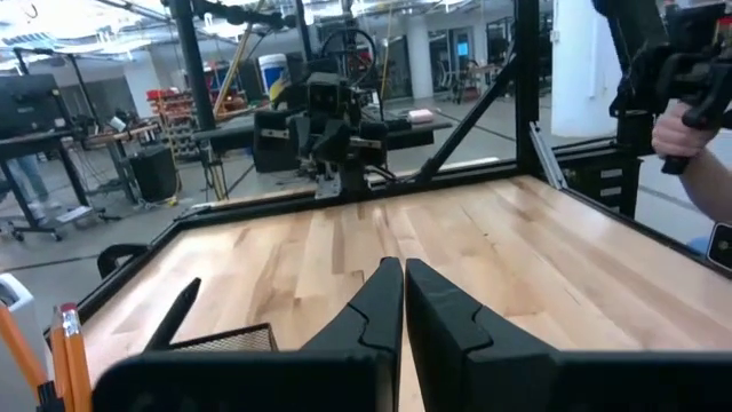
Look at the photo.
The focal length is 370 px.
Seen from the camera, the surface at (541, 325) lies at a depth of 12.9 in.
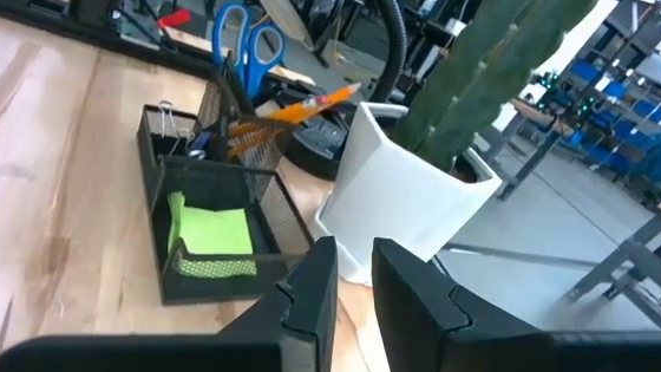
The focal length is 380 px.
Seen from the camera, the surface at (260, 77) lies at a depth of 14.9 in.
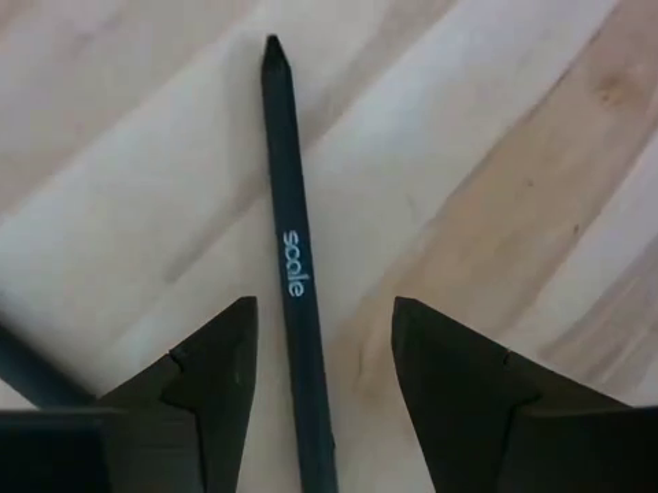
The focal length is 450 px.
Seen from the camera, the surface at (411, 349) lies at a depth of 3.8 in.
